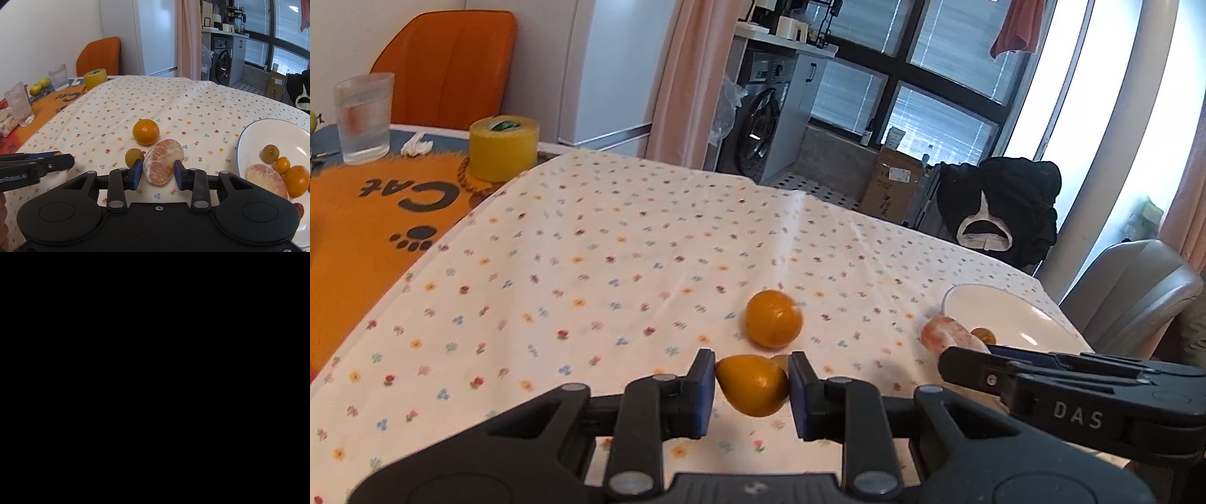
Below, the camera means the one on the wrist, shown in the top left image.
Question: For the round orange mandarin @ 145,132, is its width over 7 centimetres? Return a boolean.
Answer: false

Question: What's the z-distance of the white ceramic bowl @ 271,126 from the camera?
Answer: ~17.9 centimetres

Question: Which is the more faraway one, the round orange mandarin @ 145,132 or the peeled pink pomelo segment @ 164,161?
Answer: the round orange mandarin

